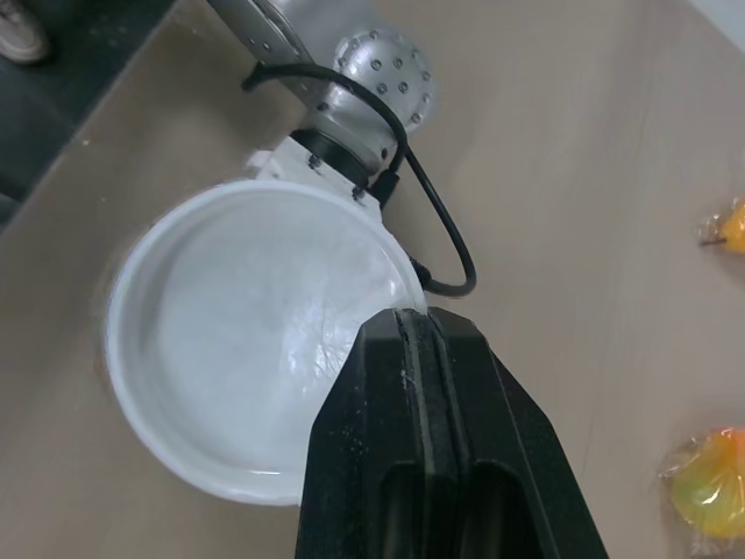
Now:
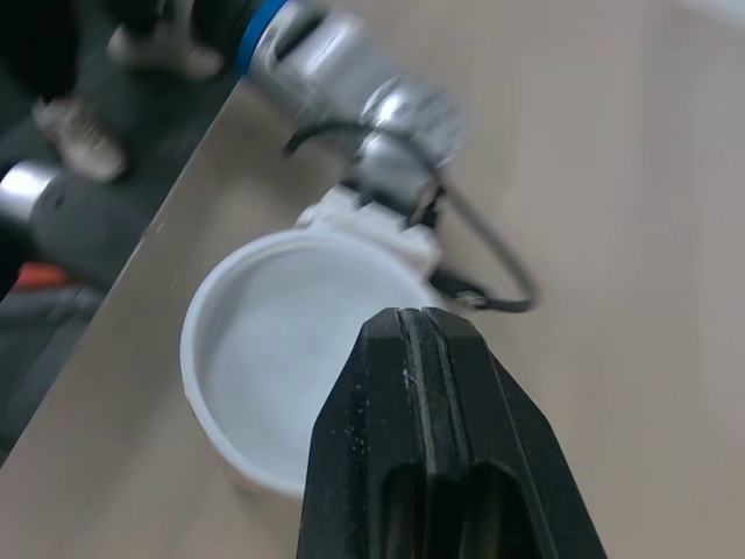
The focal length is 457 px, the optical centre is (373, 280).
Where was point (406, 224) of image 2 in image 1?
[364, 185]
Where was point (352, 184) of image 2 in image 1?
[311, 134]
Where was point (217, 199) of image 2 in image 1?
[157, 122]
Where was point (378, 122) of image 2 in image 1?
[349, 74]
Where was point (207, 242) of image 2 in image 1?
[143, 171]
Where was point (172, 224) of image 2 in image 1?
[102, 143]
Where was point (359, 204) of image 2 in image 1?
[317, 159]
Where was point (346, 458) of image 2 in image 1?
on the gripper
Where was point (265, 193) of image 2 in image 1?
[214, 123]
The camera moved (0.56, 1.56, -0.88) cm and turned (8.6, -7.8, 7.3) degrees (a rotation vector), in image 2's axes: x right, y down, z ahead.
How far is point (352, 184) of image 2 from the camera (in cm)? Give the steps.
In image 1: (311, 134)
Lens distortion: small
With the camera's turn undone = (311, 134) rotated by (-8.6, 7.8, -7.3) degrees = (362, 212)
Parallax in y = 212 − 184 = 28 px
Pixels from centre = 212 − 280 = -68 px
Depth = (focal length × move down − pixels from centre × move ahead) ÷ parallax = (457 × 1.56 − (-68) × (-0.88)) ÷ 28 = (712.92 − 59.84) ÷ 28 = 653.08 ÷ 28 = 23.3 cm
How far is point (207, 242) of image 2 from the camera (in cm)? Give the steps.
In image 1: (143, 171)
Lens distortion: small
With the camera's turn undone = (143, 171) rotated by (-8.6, 7.8, -7.3) degrees = (213, 269)
Parallax in y = 269 − 242 = 27 px
Pixels from centre = 269 − 280 = -11 px
Depth = (focal length × move down − pixels from centre × move ahead) ÷ parallax = (457 × 1.56 − (-11) × (-0.88)) ÷ 27 = (712.92 − 9.68) ÷ 27 = 703.24 ÷ 27 = 26.0 cm
